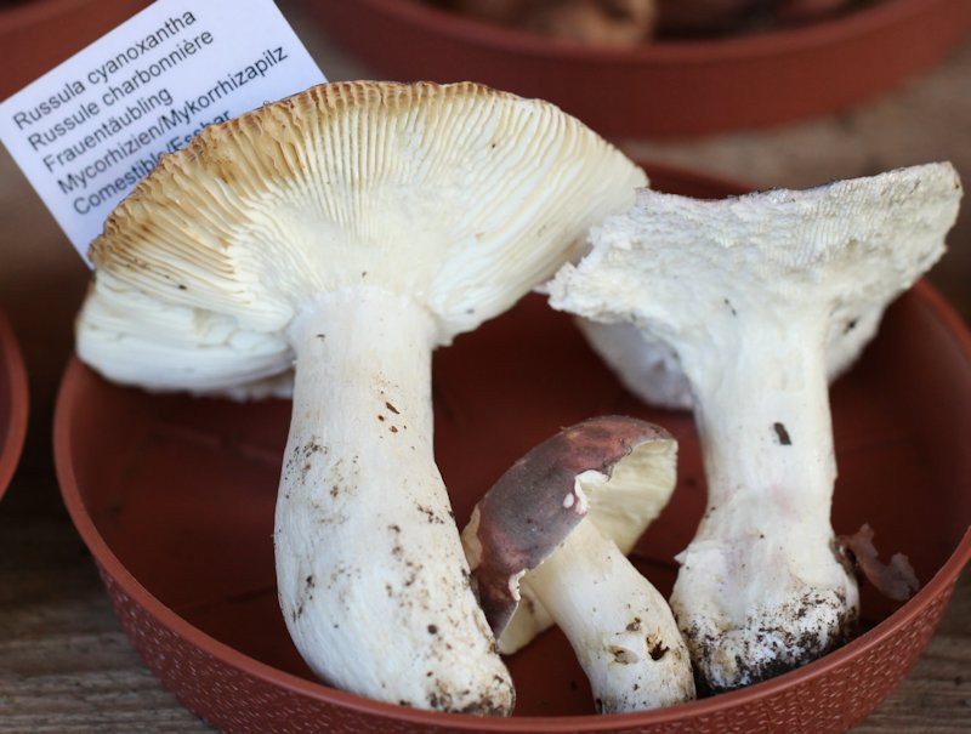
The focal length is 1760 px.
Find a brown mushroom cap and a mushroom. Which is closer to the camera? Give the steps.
Brown mushroom cap: pixel (562, 501), depth ≈ 32.4 cm
Mushroom: pixel (353, 334), depth ≈ 36.0 cm
Depths: 32.4 < 36.0
Closer to the camera: brown mushroom cap
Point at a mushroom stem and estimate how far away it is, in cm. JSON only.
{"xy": [376, 517], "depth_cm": 32.9}
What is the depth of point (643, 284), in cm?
37.3
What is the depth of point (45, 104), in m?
0.368
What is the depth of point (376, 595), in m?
0.320
